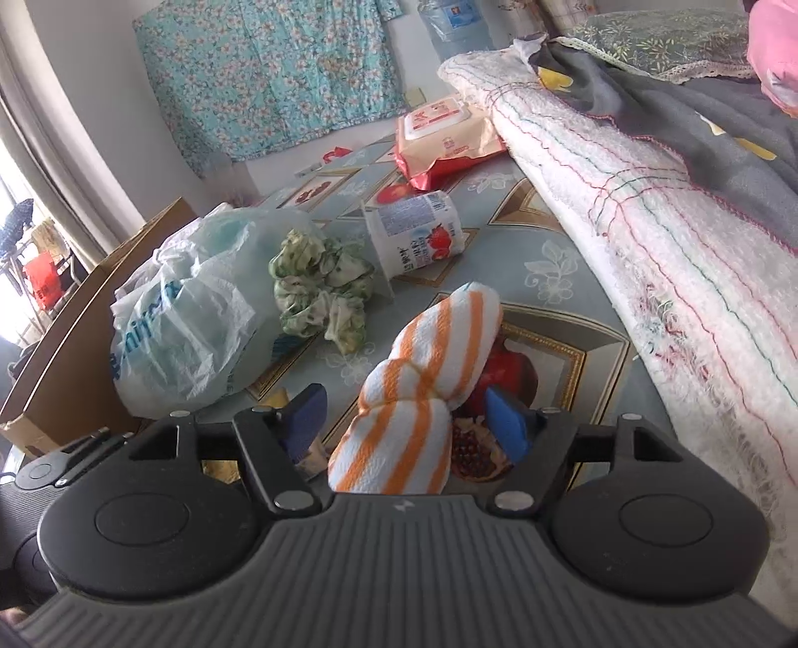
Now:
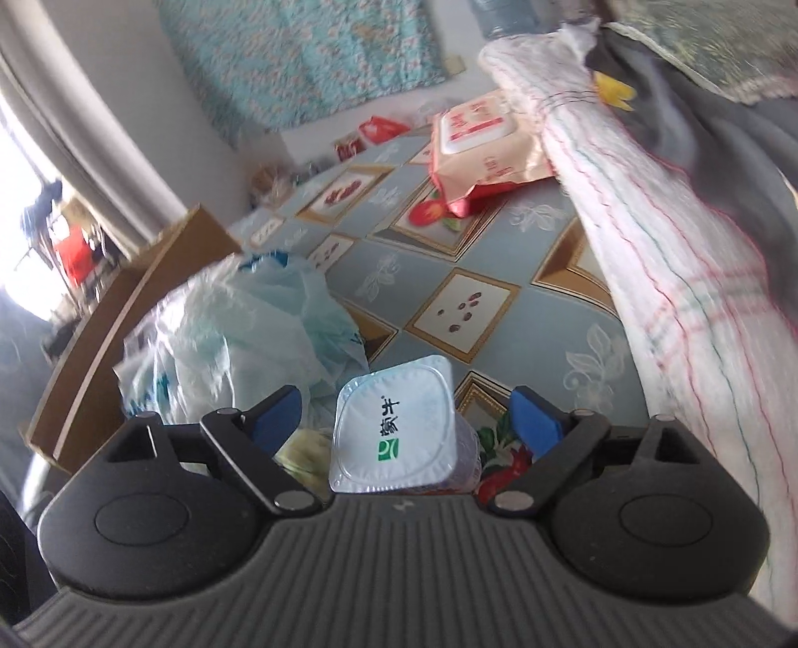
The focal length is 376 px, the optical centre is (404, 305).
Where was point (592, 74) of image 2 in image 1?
[536, 70]
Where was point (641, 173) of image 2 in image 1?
[573, 123]
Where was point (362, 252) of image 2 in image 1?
[333, 229]
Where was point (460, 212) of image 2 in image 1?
[422, 187]
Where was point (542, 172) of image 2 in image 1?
[493, 147]
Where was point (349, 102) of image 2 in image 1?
[314, 134]
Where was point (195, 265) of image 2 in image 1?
hidden
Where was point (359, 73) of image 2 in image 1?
[324, 105]
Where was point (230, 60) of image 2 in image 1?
[202, 90]
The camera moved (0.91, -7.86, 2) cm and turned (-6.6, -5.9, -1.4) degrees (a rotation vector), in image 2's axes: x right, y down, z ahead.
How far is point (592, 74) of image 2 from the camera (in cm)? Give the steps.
Match in image 1: (536, 70)
Lens distortion: too large to triangulate
Estimated depth ≈ 27.2 cm
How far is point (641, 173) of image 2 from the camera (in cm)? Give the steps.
Match in image 1: (573, 123)
Lens distortion: too large to triangulate
Estimated depth ≈ 18.8 cm
